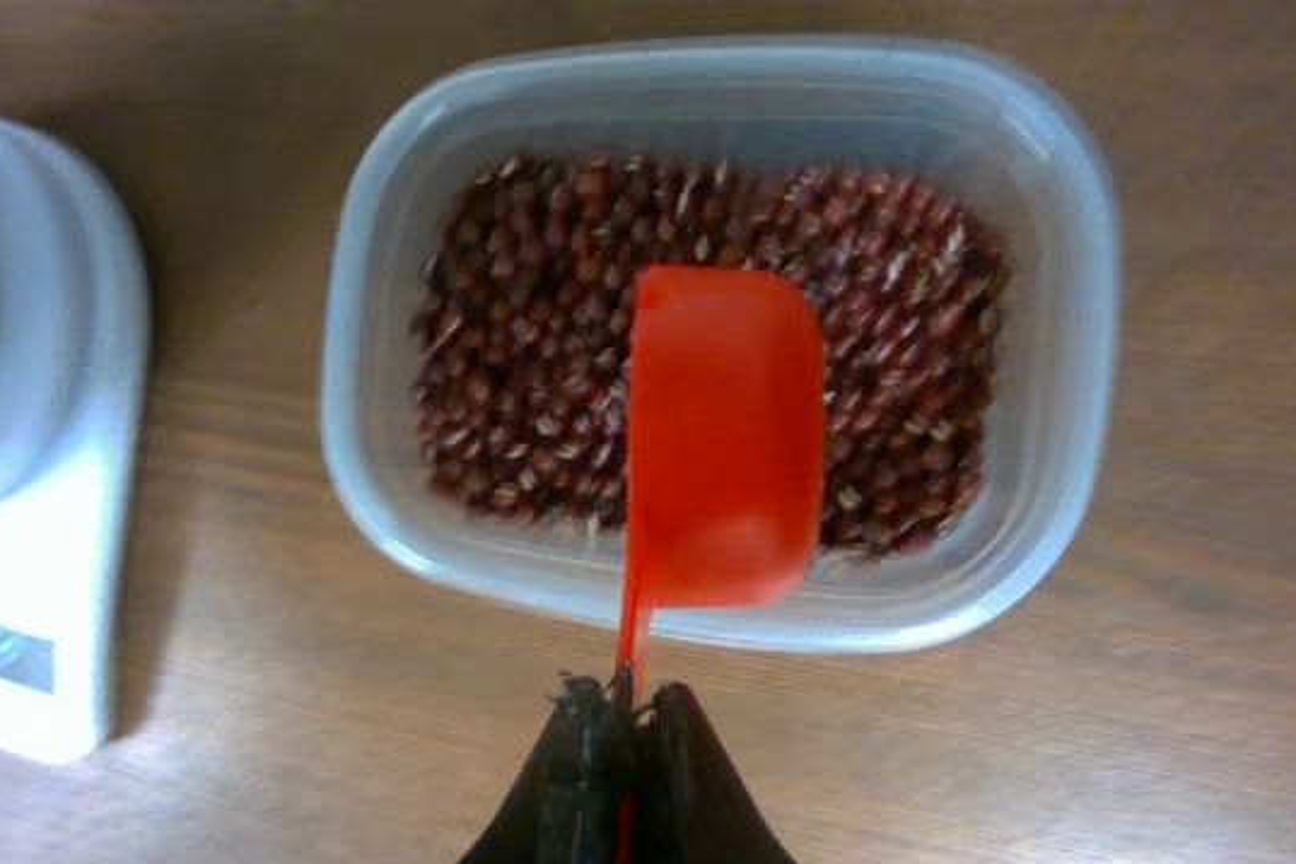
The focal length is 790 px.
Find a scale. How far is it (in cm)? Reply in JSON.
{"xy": [13, 322], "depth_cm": 25.4}
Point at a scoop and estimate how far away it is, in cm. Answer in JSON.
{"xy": [727, 421], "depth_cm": 10.4}
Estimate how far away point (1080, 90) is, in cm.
20.9
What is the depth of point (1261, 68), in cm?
19.9
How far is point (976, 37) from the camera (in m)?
0.22
